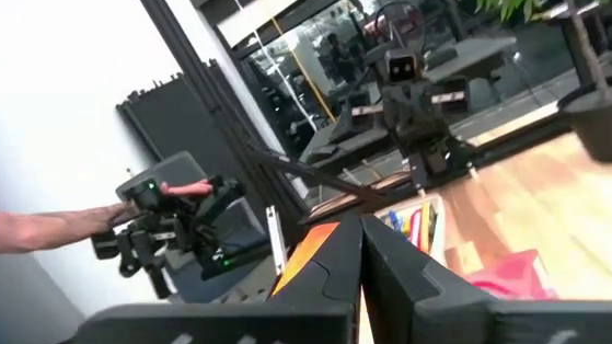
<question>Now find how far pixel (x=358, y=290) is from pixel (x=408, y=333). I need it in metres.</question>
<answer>0.011 metres</answer>
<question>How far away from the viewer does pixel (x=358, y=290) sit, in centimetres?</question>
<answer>6.4 centimetres</answer>
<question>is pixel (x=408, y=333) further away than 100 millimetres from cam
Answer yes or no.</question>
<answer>No</answer>
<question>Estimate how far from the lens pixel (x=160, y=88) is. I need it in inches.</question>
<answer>130.6 inches</answer>
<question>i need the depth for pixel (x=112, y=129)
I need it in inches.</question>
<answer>123.9 inches</answer>
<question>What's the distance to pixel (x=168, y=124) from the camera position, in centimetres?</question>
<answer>327.5 centimetres</answer>
